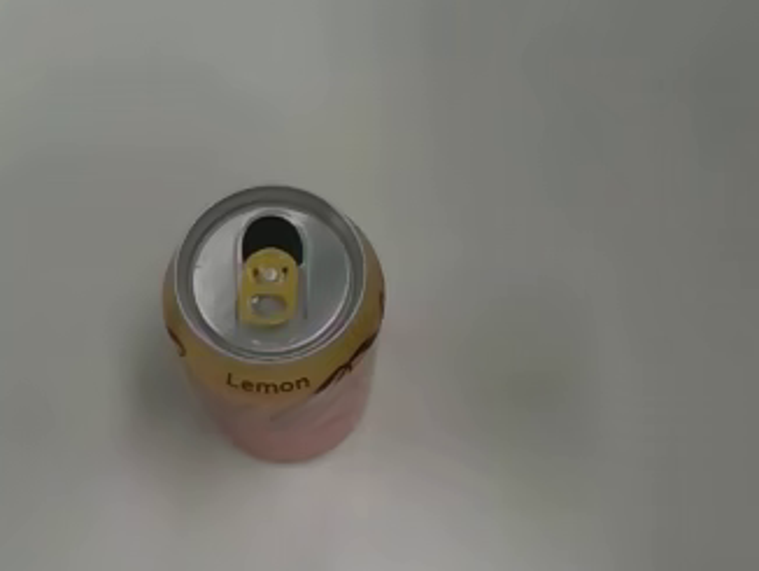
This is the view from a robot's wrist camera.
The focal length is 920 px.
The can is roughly 6 cm across.
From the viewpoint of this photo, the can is 25 cm away.
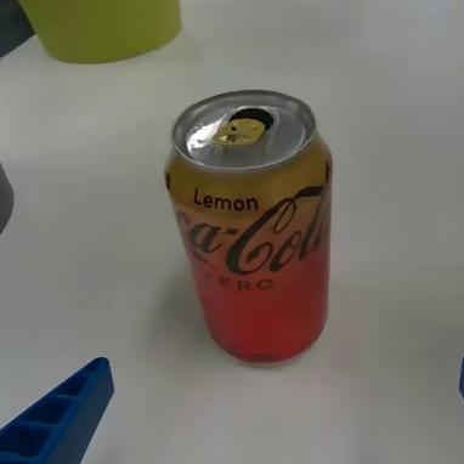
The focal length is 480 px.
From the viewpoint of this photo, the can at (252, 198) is 17 cm away.
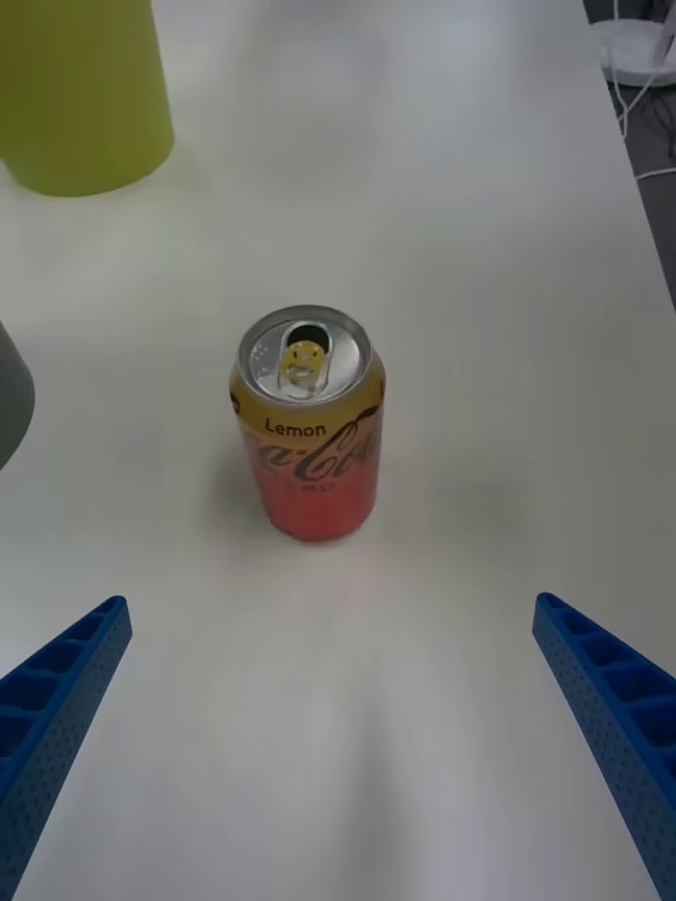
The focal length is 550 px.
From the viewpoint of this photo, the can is 21 cm away.
